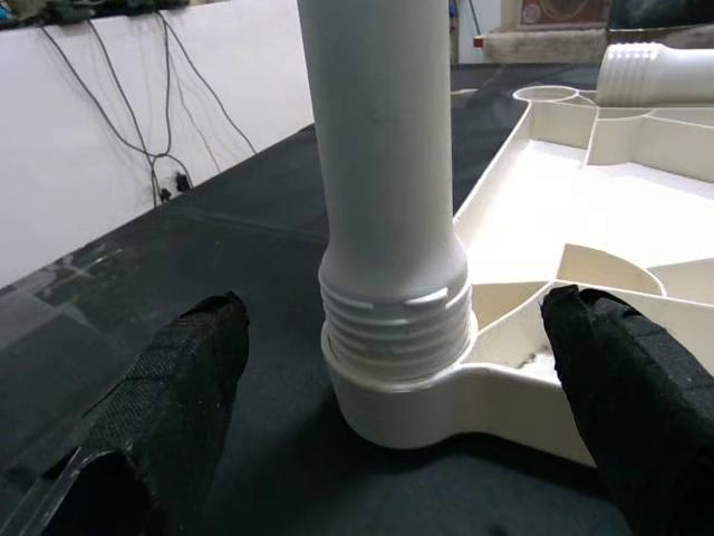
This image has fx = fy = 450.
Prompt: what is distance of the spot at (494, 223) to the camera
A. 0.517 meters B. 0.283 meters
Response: B

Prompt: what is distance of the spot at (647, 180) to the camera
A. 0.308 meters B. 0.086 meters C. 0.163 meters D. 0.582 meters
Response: A

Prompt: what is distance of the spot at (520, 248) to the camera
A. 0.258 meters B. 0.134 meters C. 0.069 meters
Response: A

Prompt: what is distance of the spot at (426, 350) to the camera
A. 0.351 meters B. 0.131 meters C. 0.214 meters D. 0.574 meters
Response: B

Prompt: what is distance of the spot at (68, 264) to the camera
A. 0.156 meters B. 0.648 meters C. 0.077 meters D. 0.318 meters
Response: D

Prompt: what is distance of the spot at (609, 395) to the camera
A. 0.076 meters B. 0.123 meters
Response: A

